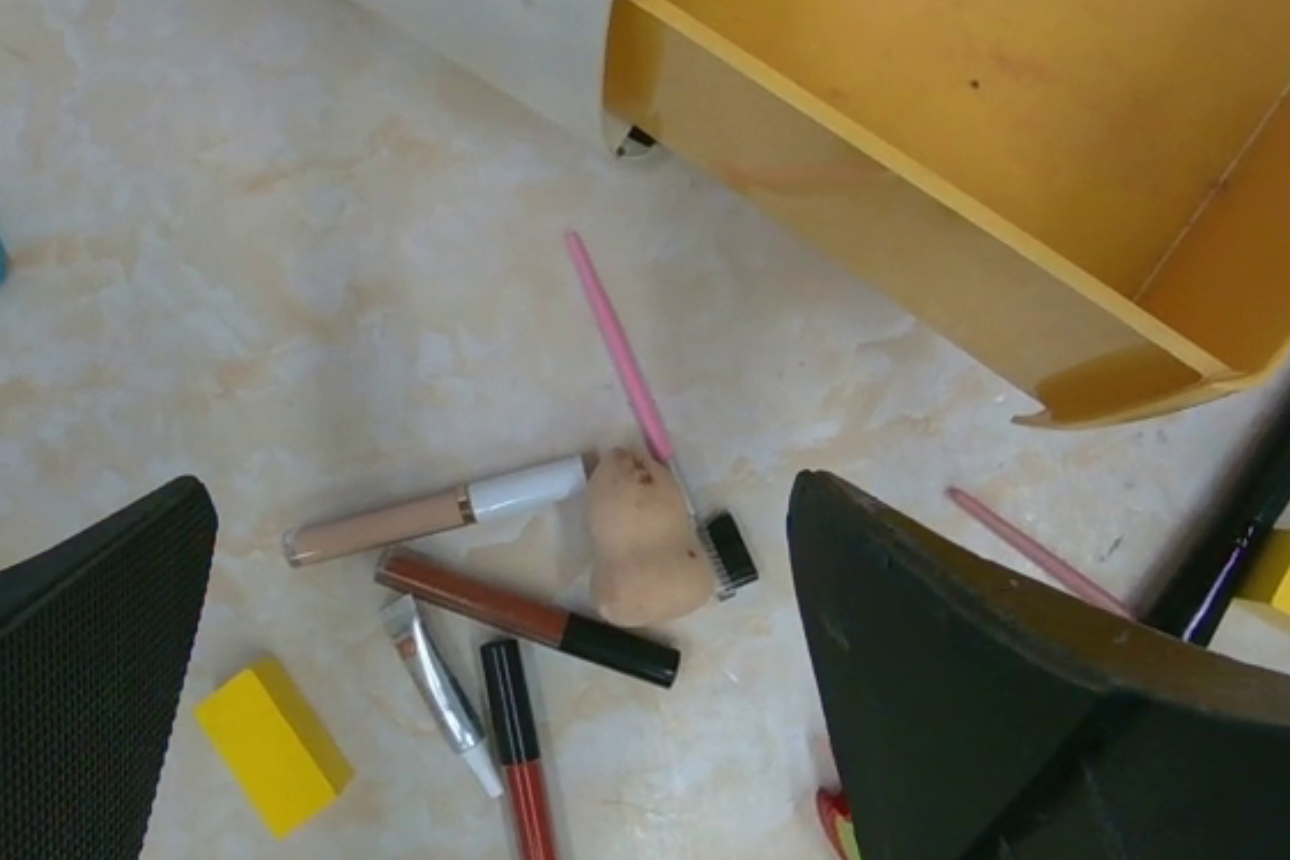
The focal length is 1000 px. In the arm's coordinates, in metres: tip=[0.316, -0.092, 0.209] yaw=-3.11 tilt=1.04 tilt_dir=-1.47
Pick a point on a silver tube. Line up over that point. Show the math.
Silver tube: at (405, 626)
Going straight down, the gripper lands at: (559, 521)
Error right in the picture: about -0.052 m
Error up in the picture: about -0.035 m
Picture right, in the arm's axes = (cos(yaw), sin(yaw)) = (cos(-3.11), sin(-3.11)) = (-1.000, -0.032)
Picture up, in the arm's axes = (-sin(yaw), cos(yaw)) = (0.032, -1.000)
Move = error right * picture right + error up * picture up = -0.052 * (-1.000, -0.032) + (-0.035) * (0.032, -1.000) = (0.051, 0.037) m
New position = tip + move = (0.316, -0.092) + (0.051, 0.037) = (0.367, -0.055) m
Distance to move = sqrt(0.051^2 + 0.037^2) = 0.063 m
Lined up before moving (within 0.02 m)? 0.063 >= 0.02, so no
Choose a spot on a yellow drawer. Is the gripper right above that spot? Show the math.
Yellow drawer: at (1015, 40)
Going straight down, the gripper lands at: (559, 521)
Error right in the picture: about 0.118 m
Error up in the picture: about 0.115 m
Picture right, in the arm's axes = (cos(yaw), sin(yaw)) = (cos(-3.11), sin(-3.11)) = (-1.000, -0.032)
Picture up, in the arm's axes = (-sin(yaw), cos(yaw)) = (0.032, -1.000)
Move = error right * picture right + error up * picture up = 0.118 * (-1.000, -0.032) + 0.115 * (0.032, -1.000) = (-0.114, -0.119) m
New position = tip + move = (0.316, -0.092) + (-0.114, -0.119) = (0.202, -0.211) m
Distance to move = sqrt((-0.114)^2 + (-0.119)^2) = 0.165 m
Lined up (within 0.02 m)? 0.165 >= 0.02, so no
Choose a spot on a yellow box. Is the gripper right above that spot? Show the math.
Yellow box: at (283, 757)
Going straight down, the gripper lands at: (559, 521)
Error right in the picture: about -0.087 m
Error up in the picture: about -0.075 m
Picture right, in the arm's axes = (cos(yaw), sin(yaw)) = (cos(-3.11), sin(-3.11)) = (-1.000, -0.032)
Picture up, in the arm's axes = (-sin(yaw), cos(yaw)) = (0.032, -1.000)
Move = error right * picture right + error up * picture up = -0.087 * (-1.000, -0.032) + (-0.075) * (0.032, -1.000) = (0.085, 0.078) m
New position = tip + move = (0.316, -0.092) + (0.085, 0.078) = (0.401, -0.014) m
Distance to move = sqrt(0.085^2 + 0.078^2) = 0.115 m
Lined up (within 0.02 m)? 0.115 >= 0.02, so no
